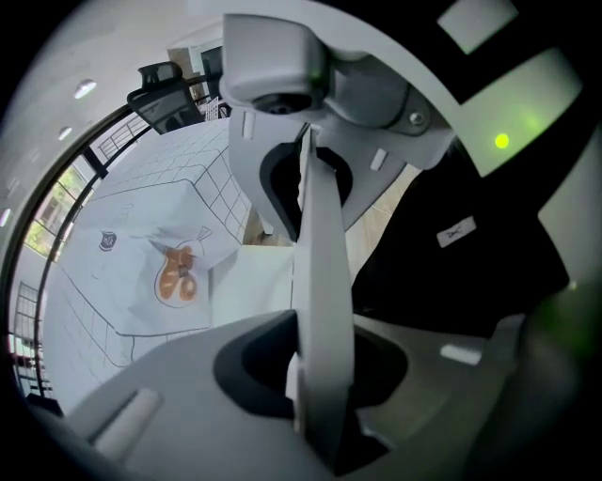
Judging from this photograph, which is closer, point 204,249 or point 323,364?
point 323,364

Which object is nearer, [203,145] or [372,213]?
[203,145]

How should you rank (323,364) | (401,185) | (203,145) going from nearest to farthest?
(323,364)
(203,145)
(401,185)

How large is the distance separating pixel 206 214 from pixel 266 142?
10.97 inches

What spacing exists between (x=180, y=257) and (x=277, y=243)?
77.2 centimetres

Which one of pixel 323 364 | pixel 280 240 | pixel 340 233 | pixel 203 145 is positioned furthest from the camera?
pixel 280 240

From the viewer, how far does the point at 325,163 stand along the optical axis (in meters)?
0.096

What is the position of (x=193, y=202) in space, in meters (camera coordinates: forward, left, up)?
(0.224, 0.210, 0.072)

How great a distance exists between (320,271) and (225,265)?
483 mm

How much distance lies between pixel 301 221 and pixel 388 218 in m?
1.290

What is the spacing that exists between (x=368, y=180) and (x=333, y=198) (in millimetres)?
23

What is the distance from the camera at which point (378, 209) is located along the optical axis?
47.35 inches

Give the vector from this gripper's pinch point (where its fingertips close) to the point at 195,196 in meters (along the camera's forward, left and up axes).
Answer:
(0.118, 0.218, 0.137)

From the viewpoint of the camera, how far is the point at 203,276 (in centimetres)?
31.4

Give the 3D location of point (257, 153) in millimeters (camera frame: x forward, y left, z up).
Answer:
(69, 26, 48)

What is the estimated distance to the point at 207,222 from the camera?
0.891ft

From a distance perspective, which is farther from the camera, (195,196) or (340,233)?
(195,196)

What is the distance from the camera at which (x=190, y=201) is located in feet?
0.711

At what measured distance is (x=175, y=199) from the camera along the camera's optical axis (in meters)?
0.189

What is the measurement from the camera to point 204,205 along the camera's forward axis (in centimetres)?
25.8

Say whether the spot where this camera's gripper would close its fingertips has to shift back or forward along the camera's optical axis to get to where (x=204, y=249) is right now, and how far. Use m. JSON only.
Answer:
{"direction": "forward", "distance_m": 0.163}

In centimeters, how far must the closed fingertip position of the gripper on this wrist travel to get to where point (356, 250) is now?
98.0

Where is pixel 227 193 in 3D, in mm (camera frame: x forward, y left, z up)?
(332, 200, 120)

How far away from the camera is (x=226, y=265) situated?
45.2 cm

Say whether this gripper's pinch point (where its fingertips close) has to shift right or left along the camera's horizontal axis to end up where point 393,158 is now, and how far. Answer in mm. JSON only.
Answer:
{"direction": "right", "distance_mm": 37}

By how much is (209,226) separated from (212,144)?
0.216 meters

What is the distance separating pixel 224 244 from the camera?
34.7 centimetres
